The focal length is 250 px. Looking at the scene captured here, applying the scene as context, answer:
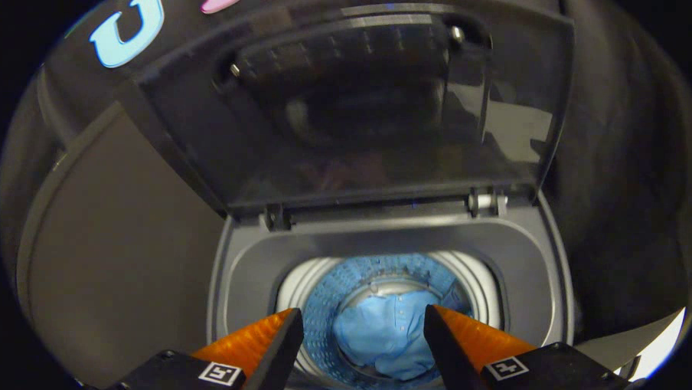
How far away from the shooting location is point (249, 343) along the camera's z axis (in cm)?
9.1

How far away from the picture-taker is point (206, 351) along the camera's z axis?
7.7cm

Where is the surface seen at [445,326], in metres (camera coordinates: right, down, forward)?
(0.052, 0.081, 0.106)

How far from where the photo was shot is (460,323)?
0.104m

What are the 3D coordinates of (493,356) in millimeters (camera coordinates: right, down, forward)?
(61, 79, 67)

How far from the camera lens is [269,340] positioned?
0.320ft

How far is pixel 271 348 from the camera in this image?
9.1 centimetres

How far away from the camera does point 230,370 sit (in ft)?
0.204

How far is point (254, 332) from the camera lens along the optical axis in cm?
10.4

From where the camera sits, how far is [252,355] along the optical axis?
0.081m
